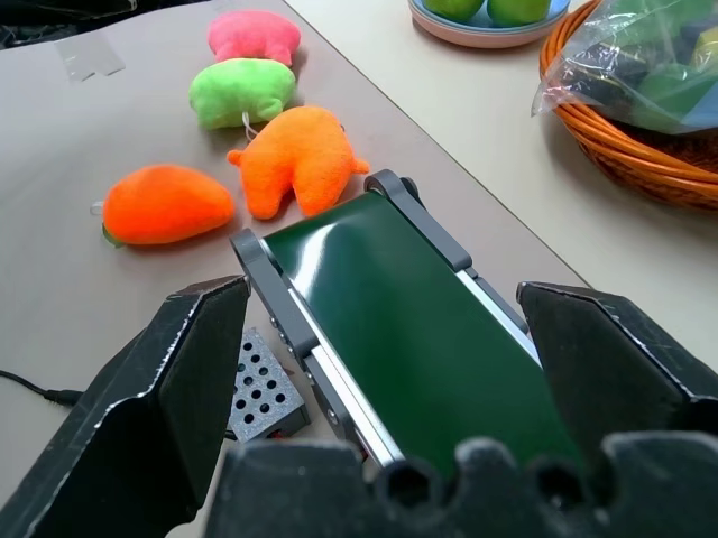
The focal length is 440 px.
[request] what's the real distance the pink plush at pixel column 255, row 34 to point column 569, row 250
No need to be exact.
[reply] 37 cm
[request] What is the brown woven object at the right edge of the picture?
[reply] A wicker basket
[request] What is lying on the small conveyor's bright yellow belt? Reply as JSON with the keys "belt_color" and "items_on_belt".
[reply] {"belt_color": "dark green, not yellow", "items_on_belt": "none visible"}
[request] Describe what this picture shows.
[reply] A dark gripper is over a small conveyor belt on a table, with colourful plush toys beside it and a wicker basket and a plate of green items on a nearby surface.
